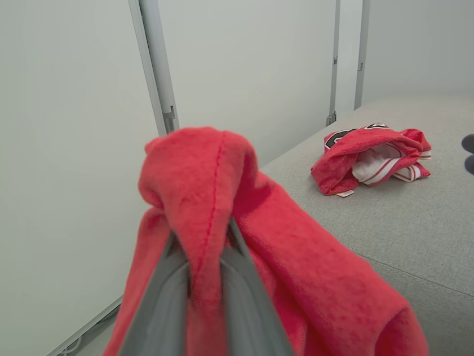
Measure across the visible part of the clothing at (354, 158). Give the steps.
Physical size ≈ 19.8 cm
Opposite edges: (313, 166), (430, 145)
Size in pixels = √((430 − 313)² + (166 − 145)²) = 119 px
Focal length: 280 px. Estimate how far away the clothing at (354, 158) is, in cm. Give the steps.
Depth = focal length × physical size ÷ size in pixels = 280 × 19.8 ÷ 119 = 46.6 cm
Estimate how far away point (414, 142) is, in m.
0.430
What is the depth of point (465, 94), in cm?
88.9
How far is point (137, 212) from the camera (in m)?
0.713
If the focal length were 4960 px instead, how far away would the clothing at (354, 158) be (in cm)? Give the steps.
Depth = focal length × physical size ÷ size in pixels = 4960 × 19.8 ÷ 119 = 825.3 cm
